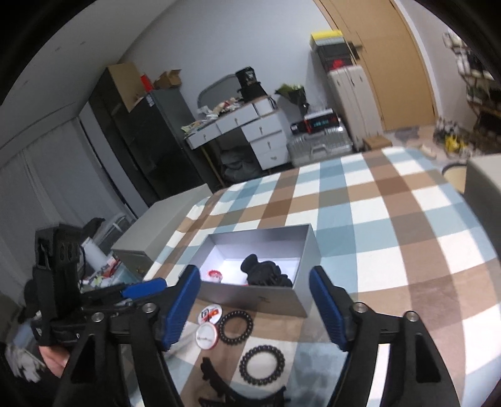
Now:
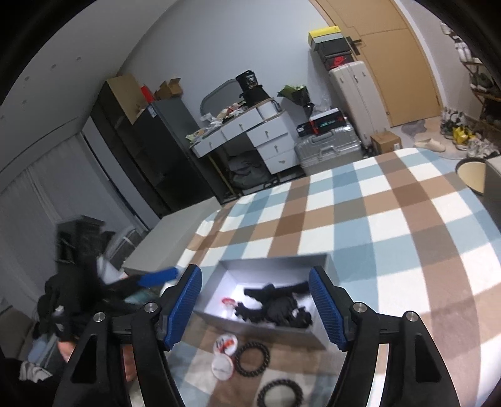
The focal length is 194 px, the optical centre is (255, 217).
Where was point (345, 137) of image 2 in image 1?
[337, 138]
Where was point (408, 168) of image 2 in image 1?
[392, 164]
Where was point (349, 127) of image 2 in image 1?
[342, 128]
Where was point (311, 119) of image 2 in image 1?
[305, 118]
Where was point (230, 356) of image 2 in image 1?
[214, 324]
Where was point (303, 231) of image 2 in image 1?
[289, 214]
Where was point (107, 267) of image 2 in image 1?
[95, 252]
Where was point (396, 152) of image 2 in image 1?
[383, 150]
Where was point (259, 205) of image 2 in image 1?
[249, 192]
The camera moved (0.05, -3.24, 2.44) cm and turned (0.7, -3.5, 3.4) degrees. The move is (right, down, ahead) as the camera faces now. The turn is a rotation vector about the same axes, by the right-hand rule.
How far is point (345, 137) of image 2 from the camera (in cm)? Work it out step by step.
In image 1: (337, 138)
Lens distortion: too large to triangulate
Estimated depth ≈ 112.3 cm
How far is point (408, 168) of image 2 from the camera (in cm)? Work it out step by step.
In image 1: (392, 164)
Lens distortion: too large to triangulate
Estimated depth ≈ 31.4 cm
